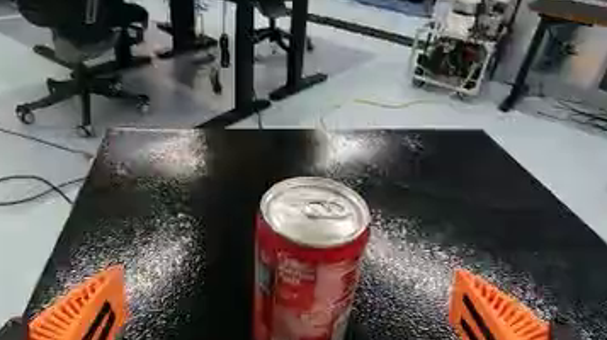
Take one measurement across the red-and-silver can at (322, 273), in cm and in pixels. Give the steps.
Actual size ≈ 5.3 cm
Opposite edges: (256, 270), (358, 276)
Size in the image = sqrt((358 - 256)^2 + (276 - 270)^2) = 102 px
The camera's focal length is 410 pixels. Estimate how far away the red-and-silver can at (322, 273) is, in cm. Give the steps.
Depth = focal length * actual size / size in the image = 410 * 5.3 / 102 = 21.3 cm
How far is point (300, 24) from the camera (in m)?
2.417
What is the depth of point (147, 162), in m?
0.406
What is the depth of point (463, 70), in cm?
275.3
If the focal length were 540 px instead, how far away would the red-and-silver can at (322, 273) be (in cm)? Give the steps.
Depth = focal length * actual size / size in the image = 540 * 5.3 / 102 = 28.1 cm
